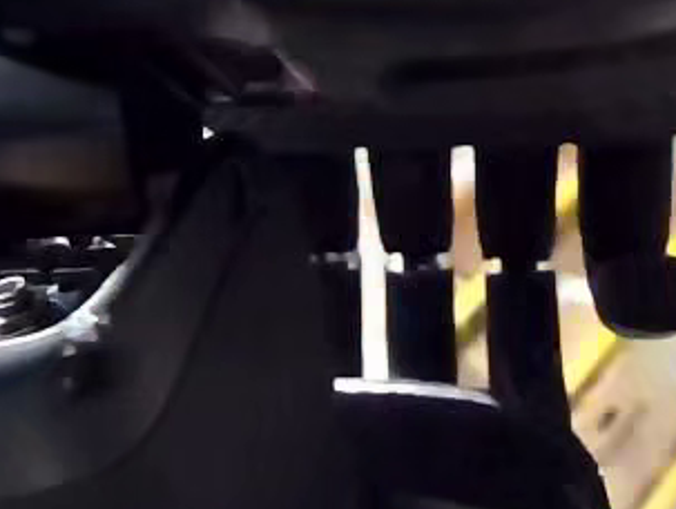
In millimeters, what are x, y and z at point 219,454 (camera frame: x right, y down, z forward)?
(-11, 18, 63)

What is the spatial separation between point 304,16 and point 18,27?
0.082 feet

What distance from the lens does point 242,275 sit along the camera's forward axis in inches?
2.61

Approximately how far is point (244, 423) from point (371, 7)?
0.130 ft

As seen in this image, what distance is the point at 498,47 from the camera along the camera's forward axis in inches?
2.17

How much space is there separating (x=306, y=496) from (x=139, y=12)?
0.052m

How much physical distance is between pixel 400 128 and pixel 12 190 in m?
0.042

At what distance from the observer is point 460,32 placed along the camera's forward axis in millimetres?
54

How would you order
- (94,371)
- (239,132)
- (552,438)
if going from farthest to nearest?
(552,438), (239,132), (94,371)

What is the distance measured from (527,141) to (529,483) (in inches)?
1.99

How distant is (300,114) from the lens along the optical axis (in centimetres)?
7.3

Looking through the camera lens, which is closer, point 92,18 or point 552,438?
point 92,18

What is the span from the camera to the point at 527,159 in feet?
0.422

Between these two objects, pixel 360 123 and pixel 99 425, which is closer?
pixel 99 425

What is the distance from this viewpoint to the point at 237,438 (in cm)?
6.5

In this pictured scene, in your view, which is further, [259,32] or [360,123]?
[360,123]

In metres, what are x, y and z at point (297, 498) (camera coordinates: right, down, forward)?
(-0.004, 0.027, 0.075)

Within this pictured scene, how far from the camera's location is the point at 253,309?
68 millimetres

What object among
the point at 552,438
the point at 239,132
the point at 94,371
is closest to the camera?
the point at 94,371

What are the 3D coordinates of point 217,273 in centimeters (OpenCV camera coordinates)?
(-1.1, 0.2, 6.3)

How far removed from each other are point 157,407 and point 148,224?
0.051 feet

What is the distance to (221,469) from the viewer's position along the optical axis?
6.4cm

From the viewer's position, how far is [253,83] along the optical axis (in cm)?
6.3
